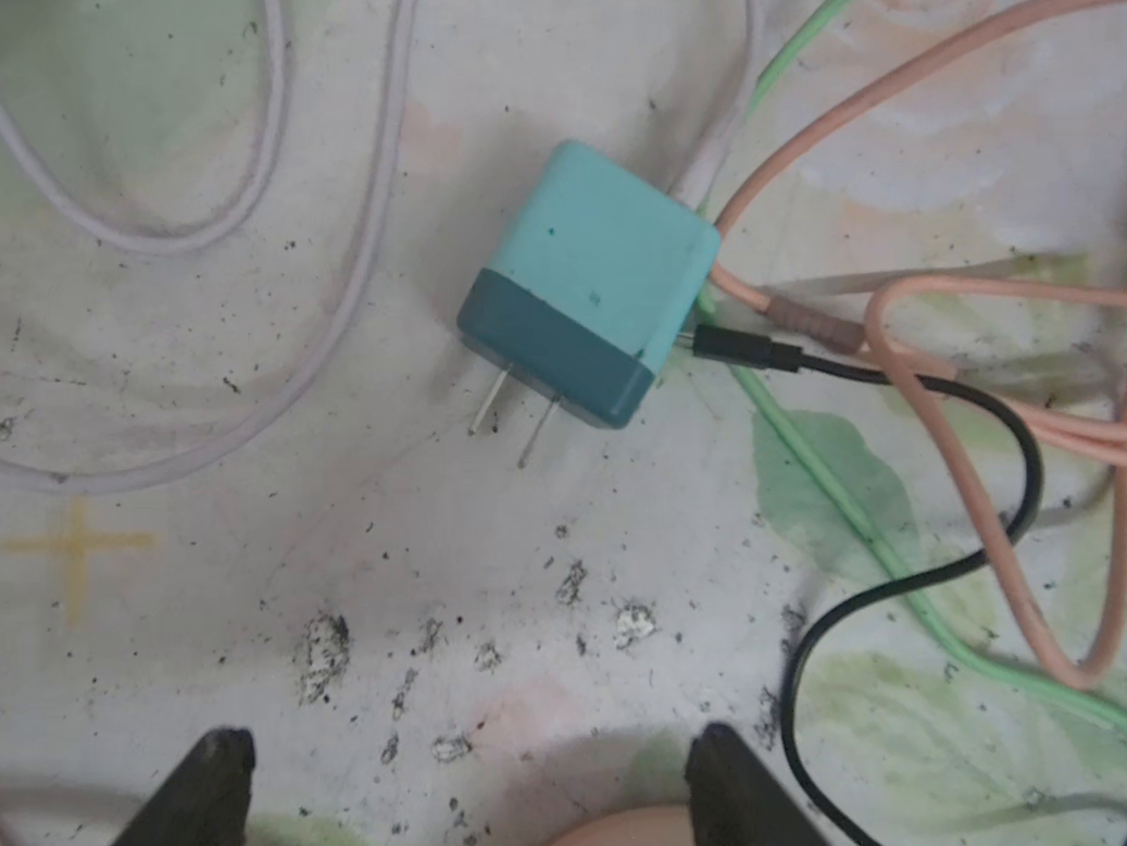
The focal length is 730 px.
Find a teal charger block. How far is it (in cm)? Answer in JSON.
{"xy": [588, 287], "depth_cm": 14.9}
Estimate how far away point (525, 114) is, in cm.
18.0
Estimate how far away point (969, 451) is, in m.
0.17
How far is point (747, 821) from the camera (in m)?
0.08
